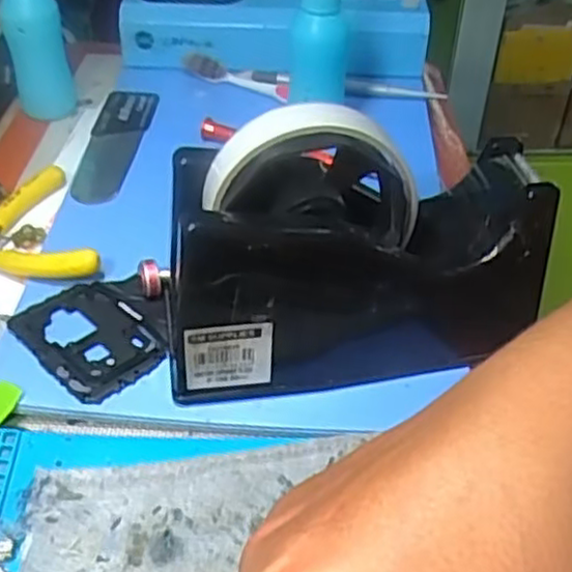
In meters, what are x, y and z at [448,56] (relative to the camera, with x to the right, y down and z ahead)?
(0.257, -0.365, 1.185)

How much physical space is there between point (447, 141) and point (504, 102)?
64.5 cm

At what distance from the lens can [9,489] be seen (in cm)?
27.6

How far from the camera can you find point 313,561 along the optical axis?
176 mm

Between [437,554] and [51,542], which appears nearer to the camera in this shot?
[437,554]

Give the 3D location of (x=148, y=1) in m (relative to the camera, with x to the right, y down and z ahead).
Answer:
(-0.094, -0.195, 0.507)

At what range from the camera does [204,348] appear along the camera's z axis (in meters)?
0.290

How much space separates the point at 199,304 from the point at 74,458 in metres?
0.079

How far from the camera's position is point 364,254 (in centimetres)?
28.3

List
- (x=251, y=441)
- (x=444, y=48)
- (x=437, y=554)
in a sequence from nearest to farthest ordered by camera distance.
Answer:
(x=437, y=554), (x=251, y=441), (x=444, y=48)

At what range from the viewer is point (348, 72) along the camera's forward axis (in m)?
0.506

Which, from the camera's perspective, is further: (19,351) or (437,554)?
(19,351)

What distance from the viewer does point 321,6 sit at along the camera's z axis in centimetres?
40.0

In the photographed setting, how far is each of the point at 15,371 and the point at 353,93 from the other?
29.2 centimetres

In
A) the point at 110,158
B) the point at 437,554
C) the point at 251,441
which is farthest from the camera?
the point at 110,158

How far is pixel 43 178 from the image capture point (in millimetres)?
412

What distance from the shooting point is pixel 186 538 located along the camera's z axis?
268mm

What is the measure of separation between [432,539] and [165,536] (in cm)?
12.8

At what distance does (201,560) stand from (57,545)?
5.1cm

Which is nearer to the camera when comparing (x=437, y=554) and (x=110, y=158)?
(x=437, y=554)

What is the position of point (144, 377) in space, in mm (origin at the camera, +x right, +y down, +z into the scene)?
(-60, 39, 315)

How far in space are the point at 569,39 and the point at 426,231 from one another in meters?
0.811

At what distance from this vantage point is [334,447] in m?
0.292
